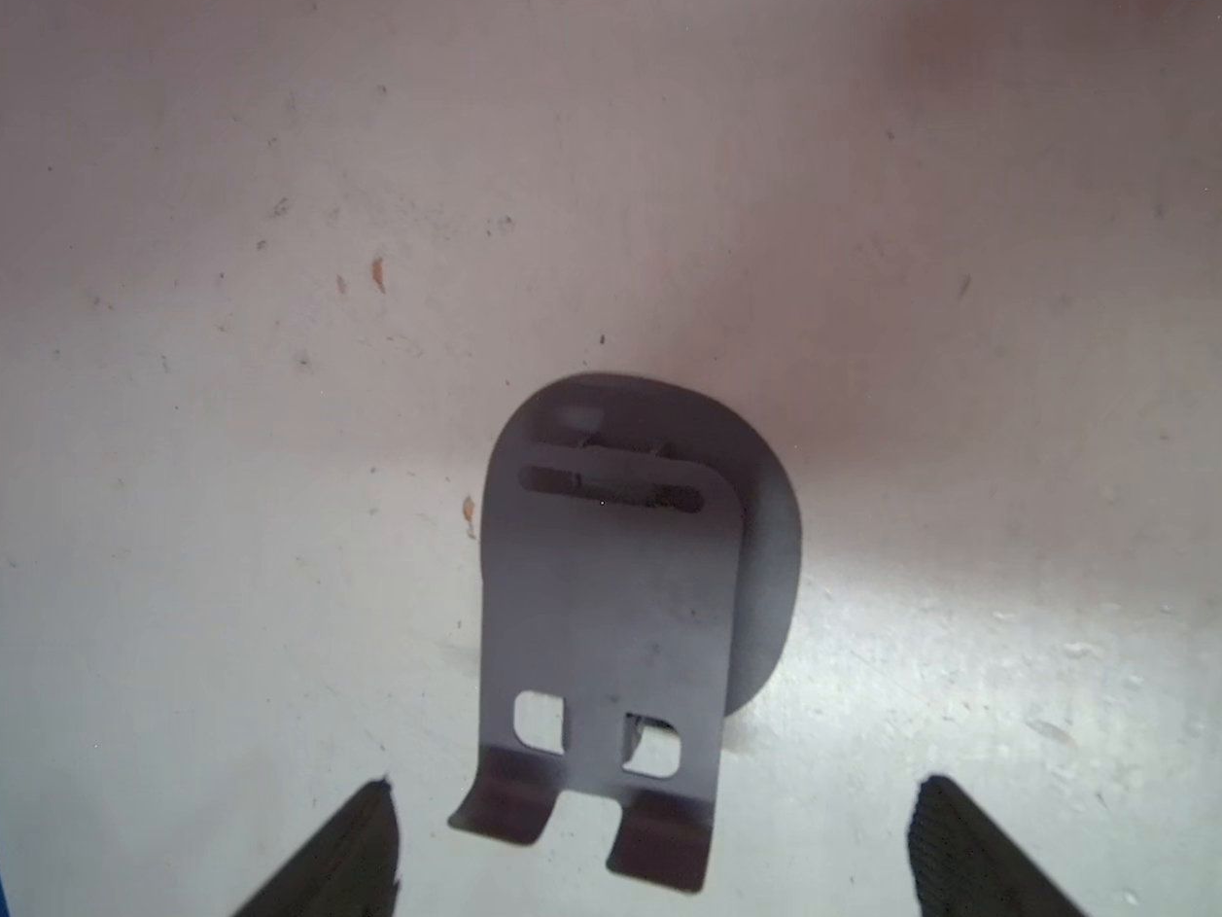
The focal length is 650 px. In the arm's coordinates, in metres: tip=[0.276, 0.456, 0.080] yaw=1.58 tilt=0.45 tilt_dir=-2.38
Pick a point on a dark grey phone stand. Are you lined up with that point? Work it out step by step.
Dark grey phone stand: pixel (618, 611)
Where the gripper would land: (752, 630)
Gap right in the picture ≈ -0.027 m
Gap up in the picture ≈ 0.008 m
Picture right, in the arm's axes = (cos(yaw), sin(yaw)) = (cos(1.58), sin(1.58)) = (-0.009, 1.000)
Picture up, in the arm's axes = (-sin(yaw), cos(yaw)) = (-1.000, -0.009)
Move = gap right · picture right + gap up · picture up = -0.027 · (-0.009, 1.000) + 0.008 · (-1.000, -0.009) = (-0.008, -0.027) m
Target = tip + move = (0.276, 0.456) + (-0.008, -0.027) = (0.268, 0.429) m
Distance to move = √((-0.008)² + (-0.027)²) = 0.028 m
Lined up (within 0.02 m)? 0.028 ≥ 0.02, so no
